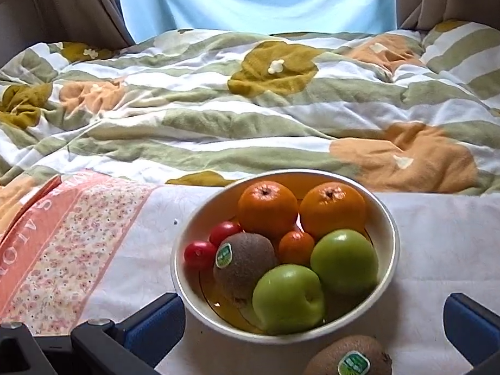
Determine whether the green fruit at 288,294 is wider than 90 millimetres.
No.
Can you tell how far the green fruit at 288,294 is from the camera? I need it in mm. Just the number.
284
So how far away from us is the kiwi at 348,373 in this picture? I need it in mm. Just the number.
250
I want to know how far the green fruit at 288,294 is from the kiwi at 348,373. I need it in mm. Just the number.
71
